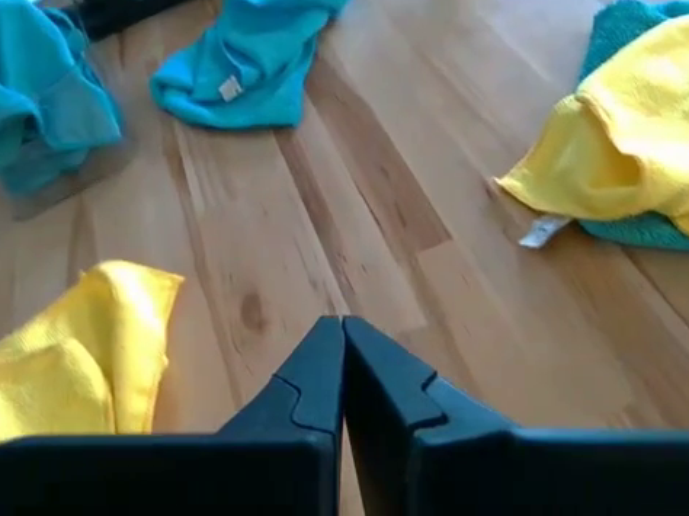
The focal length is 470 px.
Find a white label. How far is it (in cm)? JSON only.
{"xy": [548, 224], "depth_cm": 31.3}
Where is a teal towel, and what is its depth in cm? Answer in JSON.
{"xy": [630, 16], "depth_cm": 35.5}
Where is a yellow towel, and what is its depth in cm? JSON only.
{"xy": [64, 380], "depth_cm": 31.0}
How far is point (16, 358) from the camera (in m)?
0.329
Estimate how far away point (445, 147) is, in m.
0.375
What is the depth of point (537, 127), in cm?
36.3
